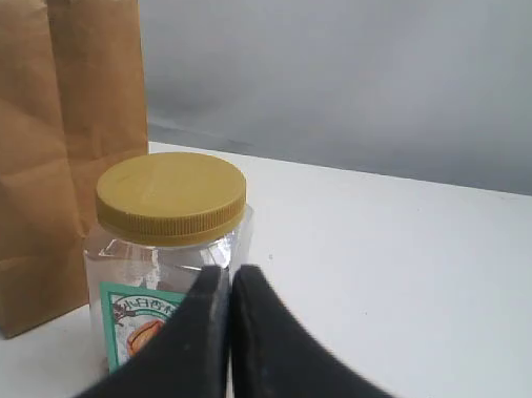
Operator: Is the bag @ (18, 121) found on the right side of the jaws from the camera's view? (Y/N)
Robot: N
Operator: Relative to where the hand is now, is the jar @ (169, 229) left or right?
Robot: left
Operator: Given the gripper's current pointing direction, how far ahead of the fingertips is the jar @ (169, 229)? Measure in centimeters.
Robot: 16.2 cm
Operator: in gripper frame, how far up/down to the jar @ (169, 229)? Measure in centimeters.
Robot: down by 5.1 cm
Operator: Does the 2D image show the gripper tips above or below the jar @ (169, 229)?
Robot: below
